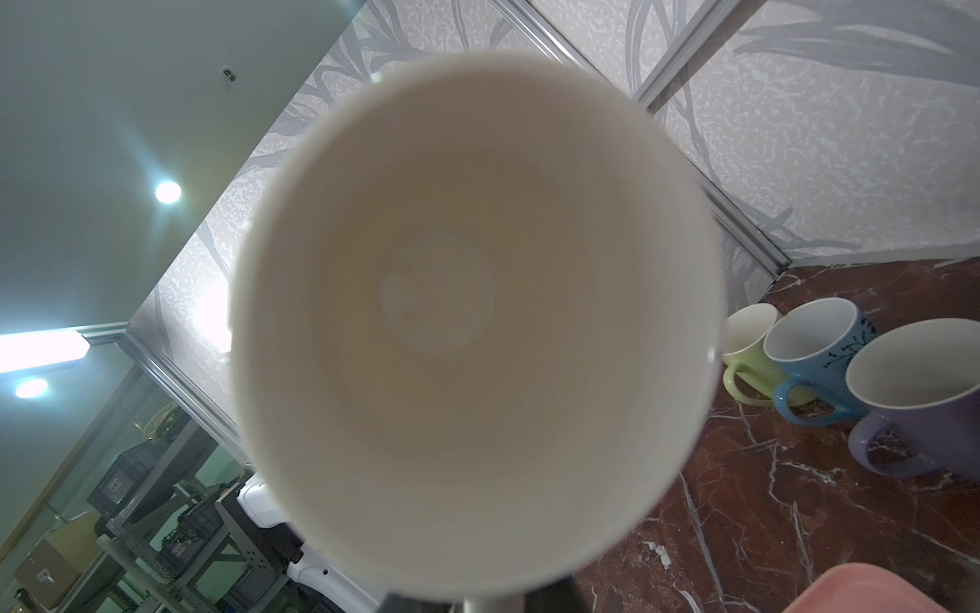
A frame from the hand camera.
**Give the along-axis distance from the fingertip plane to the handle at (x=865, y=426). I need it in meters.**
0.150 m

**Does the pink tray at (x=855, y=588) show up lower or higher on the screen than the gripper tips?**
Lower

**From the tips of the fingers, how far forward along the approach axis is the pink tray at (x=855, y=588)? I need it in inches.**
3.7 in

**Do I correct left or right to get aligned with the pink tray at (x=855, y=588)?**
Right

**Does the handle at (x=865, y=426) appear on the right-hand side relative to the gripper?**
Yep

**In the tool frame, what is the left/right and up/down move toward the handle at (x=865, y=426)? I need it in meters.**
Right by 0.313 m and down by 0.116 m

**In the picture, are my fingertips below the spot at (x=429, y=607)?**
Nope

